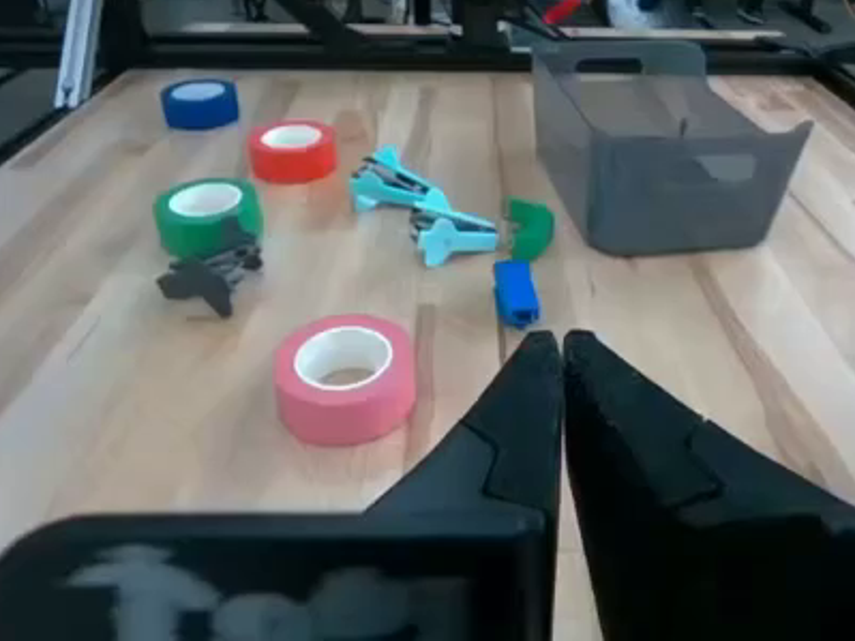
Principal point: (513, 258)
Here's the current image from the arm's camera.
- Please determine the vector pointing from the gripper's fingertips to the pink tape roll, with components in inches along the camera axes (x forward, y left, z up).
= (7.1, 3.2, -1.9)
